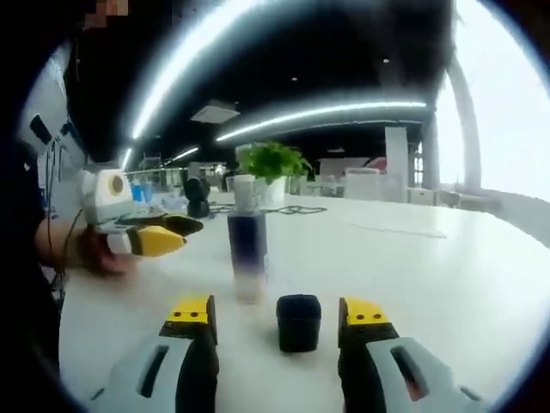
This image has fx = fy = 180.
<question>How far into the scene is the black cap at (x=298, y=321), counting from the camera? (in centimetres) Format: JSON</question>
<answer>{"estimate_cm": 9.8}</answer>
<question>what is distance of the spot at (x=174, y=200) to the camera
(in centimetres) Format: JSON</question>
<answer>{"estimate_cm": 74.3}</answer>
<question>Which one is closer up, the spot at (x=310, y=203) or the spot at (x=247, y=95)? Format: JSON</question>
<answer>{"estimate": "spot at (x=310, y=203)"}</answer>
